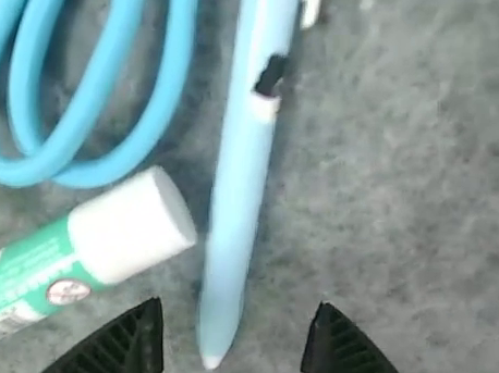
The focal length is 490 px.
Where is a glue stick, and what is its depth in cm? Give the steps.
Pixel: (135, 225)
Endpoints: (12, 244), (48, 315)
Apparent size = sqrt((48 - 12)^2 + (315 - 244)^2) = 80 px
Actual size: about 1.8 cm
Depth = focal length * actual size / apparent size = 490 * 1.8 / 80 = 11.0 cm
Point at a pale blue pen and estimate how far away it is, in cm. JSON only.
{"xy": [268, 8], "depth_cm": 9.6}
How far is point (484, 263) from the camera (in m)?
0.13
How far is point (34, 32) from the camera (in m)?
0.10
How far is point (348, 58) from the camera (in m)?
0.11
